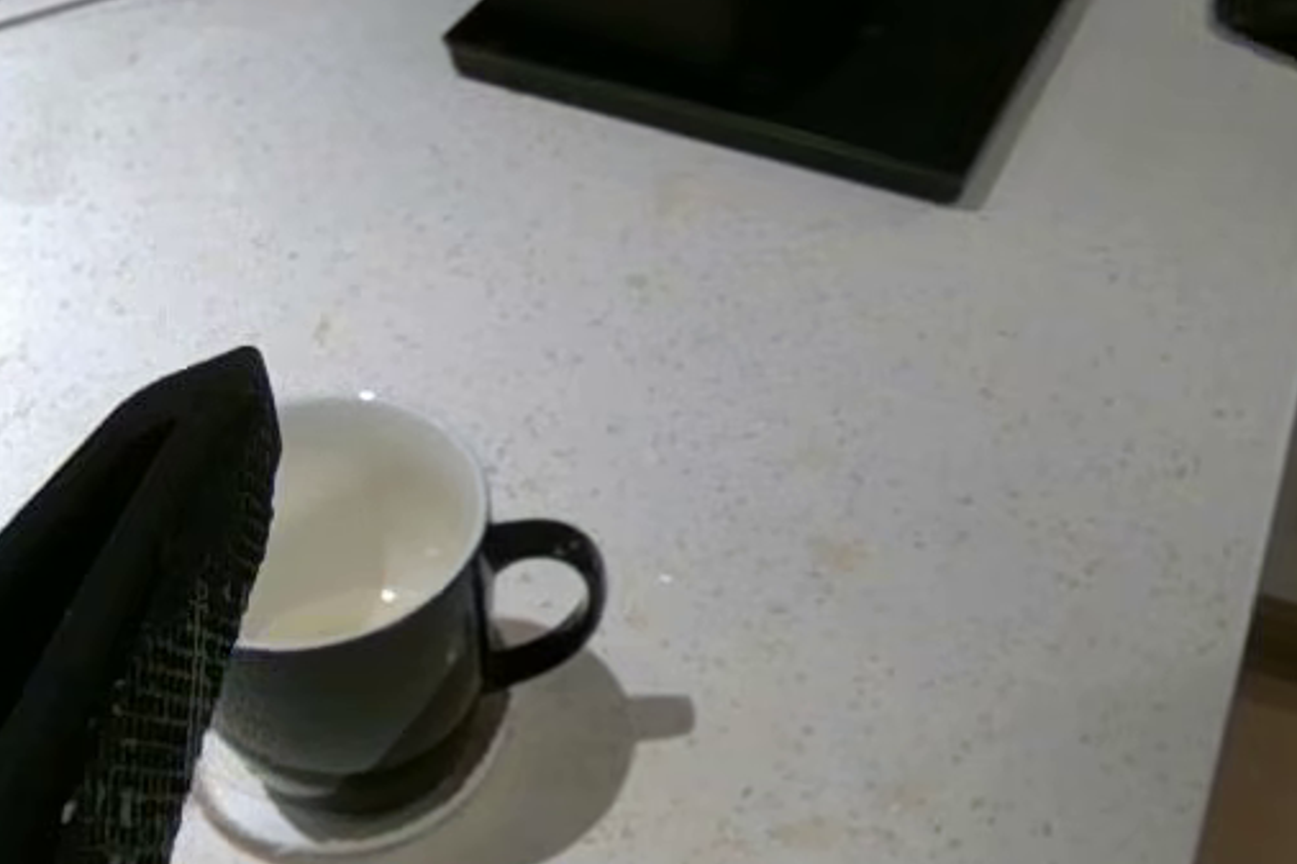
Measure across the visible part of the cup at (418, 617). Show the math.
Physical size ≈ 9.7 cm
Endpoints: (383, 783), (456, 442)
Size in pixels = √((456 - 383)² + (783 - 442)²) = 349 px
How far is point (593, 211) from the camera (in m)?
0.676
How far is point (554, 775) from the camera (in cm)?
49.3
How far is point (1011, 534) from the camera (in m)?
0.565
